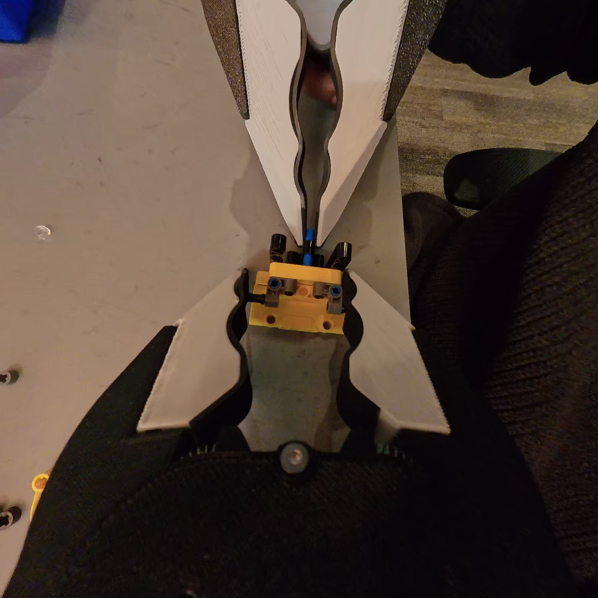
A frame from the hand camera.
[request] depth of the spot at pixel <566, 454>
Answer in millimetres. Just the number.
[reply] 126
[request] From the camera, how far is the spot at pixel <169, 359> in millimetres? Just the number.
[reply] 79
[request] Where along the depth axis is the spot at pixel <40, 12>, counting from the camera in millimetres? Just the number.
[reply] 183
